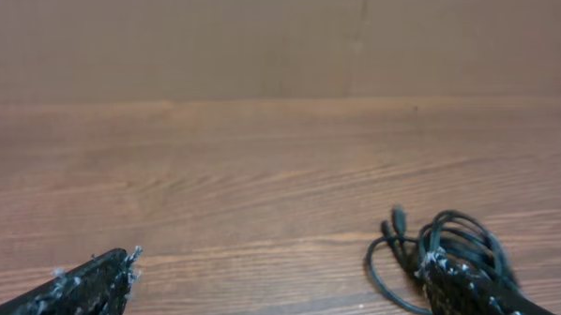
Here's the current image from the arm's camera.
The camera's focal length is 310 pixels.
Give me the depth of pixel (401, 135). (in millimeters)
about 535 millimetres
For this image, determine the depth of pixel (358, 225). (in millimeters)
about 351 millimetres
closer one? pixel (386, 241) / pixel (89, 35)
pixel (386, 241)
Which one's further back, pixel (266, 24) or pixel (329, 182)?
pixel (266, 24)
From the camera's point of view, is pixel (275, 209) more than 860 millimetres away?
no
